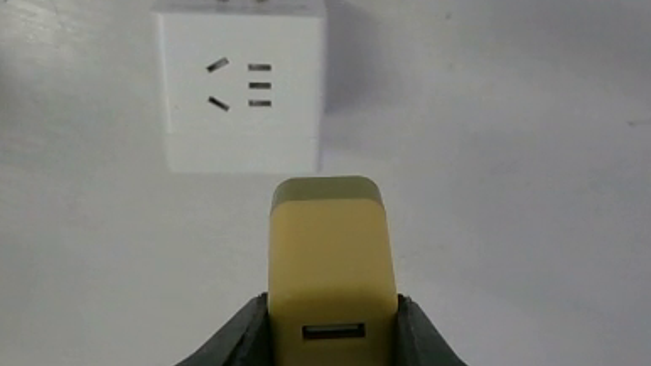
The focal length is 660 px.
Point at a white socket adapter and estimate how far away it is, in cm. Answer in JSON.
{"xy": [240, 49], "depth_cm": 21.8}
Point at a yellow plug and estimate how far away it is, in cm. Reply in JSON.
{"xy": [331, 257], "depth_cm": 13.5}
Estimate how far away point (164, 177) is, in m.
0.302
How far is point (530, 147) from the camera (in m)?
0.314
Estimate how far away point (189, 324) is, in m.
0.346
